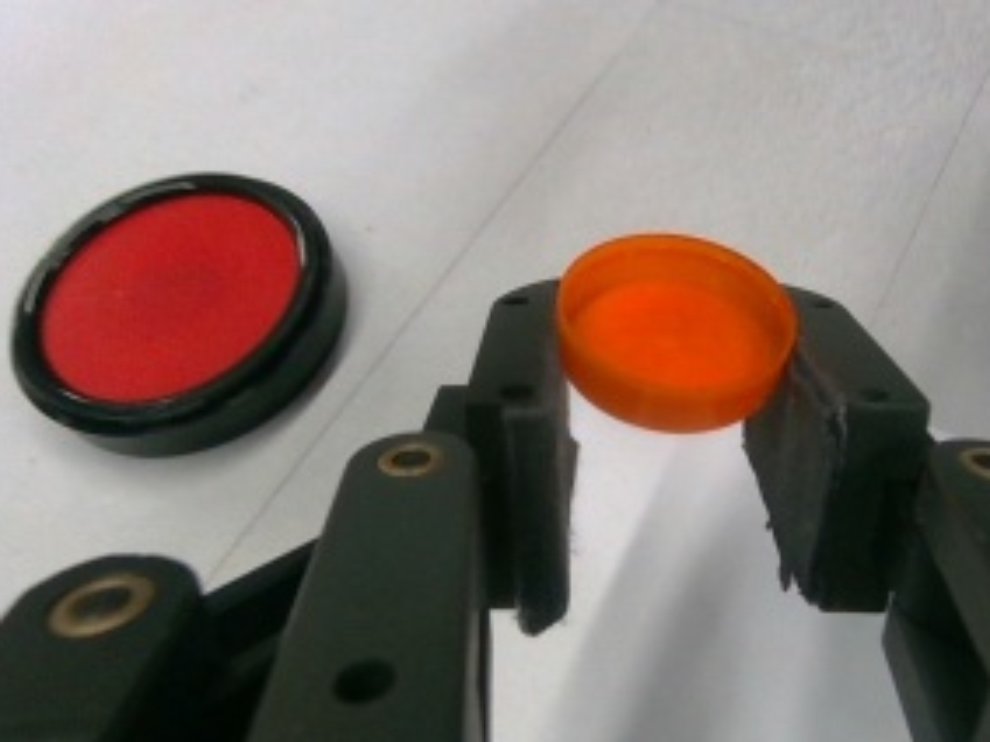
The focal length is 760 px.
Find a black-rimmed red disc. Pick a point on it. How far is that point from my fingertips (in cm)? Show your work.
Where the fingertips would meet: at (642, 387), depth: about 10.8 cm
Black-rimmed red disc: at (183, 299), depth: about 16.3 cm
Forward = object depth - fingertip depth = 16.3 - 10.8 = 5.5 cm
Right of the fingertips: about -9.6 cm
Down from the fingertips: about -2.2 cm
Distance = sqrt(forward^2 + right^2 + down^2) = sqrt(5.5^2 + (-9.6)^2 + (-2.2)^2) = 11.3 cm
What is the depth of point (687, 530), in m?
0.145
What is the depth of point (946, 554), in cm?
7.0
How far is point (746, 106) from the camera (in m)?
0.202
